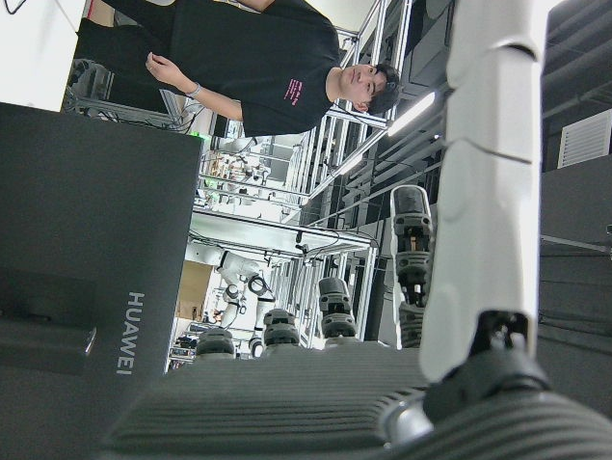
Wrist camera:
Q: Distance of the surface at column 457, row 271 from the lens in centimetres?
A: About 7.3 cm
Q: Distance of the surface at column 39, row 360 from the lens in centimetres?
A: About 56.0 cm
Q: At what distance from the camera does the surface at column 55, row 349 appear in centimetres?
A: About 49.6 cm
